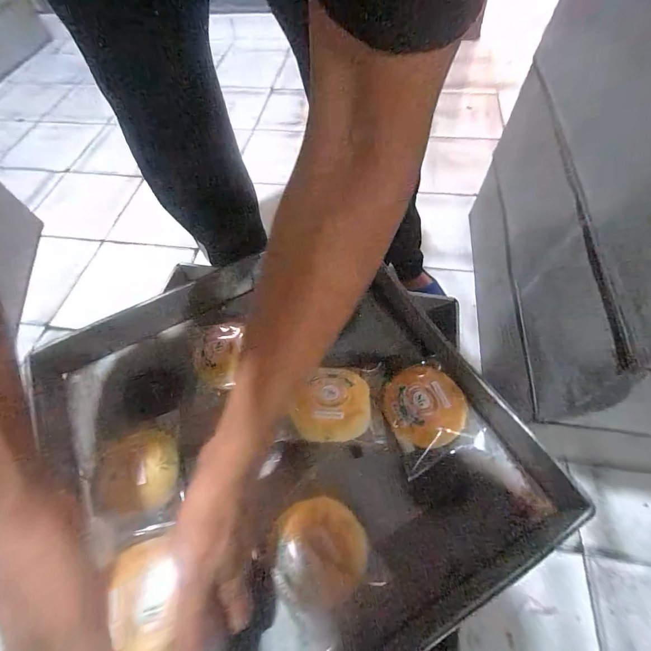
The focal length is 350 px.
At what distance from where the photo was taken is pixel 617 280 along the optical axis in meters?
0.383

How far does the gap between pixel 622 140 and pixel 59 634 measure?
26.52 inches

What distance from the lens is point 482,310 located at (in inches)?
32.08

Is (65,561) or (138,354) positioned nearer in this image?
(65,561)

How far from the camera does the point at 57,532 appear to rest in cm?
23.1

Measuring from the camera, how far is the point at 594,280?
1.376 ft

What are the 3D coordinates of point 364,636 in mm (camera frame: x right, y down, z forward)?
(35, 279, 312)

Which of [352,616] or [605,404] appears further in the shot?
[605,404]

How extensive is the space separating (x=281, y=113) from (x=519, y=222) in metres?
1.060

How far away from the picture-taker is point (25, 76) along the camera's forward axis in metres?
1.796

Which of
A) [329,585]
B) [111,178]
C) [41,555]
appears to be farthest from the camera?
[111,178]

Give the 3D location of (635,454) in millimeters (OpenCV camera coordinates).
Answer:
(522, 217, 588)

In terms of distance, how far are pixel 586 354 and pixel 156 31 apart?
665 millimetres

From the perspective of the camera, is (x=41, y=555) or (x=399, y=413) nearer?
(x=41, y=555)

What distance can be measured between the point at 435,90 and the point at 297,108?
4.418 feet

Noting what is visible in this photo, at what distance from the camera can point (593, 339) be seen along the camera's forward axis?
41.2 centimetres

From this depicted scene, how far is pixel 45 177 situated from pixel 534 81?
1.501 metres

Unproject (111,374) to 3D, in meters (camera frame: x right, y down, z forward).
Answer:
(-0.289, 0.066, 0.470)

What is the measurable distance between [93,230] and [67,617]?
4.710ft

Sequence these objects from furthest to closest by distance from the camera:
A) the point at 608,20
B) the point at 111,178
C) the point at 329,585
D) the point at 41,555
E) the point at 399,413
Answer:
the point at 111,178 > the point at 608,20 > the point at 399,413 > the point at 329,585 > the point at 41,555

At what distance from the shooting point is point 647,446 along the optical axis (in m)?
0.562

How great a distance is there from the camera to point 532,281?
0.583 metres

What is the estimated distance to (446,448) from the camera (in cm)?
37.6
